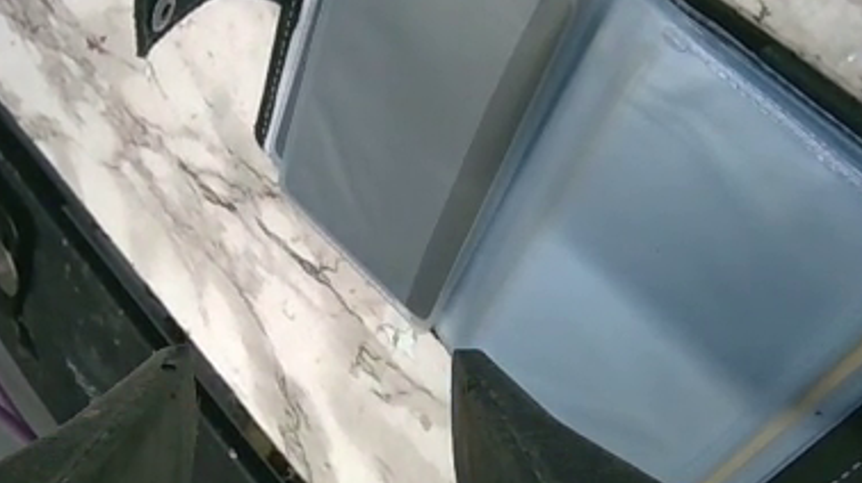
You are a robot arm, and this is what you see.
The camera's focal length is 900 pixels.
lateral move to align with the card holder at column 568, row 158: 5 cm right
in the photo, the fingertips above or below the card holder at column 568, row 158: below
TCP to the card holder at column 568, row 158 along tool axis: 4 cm
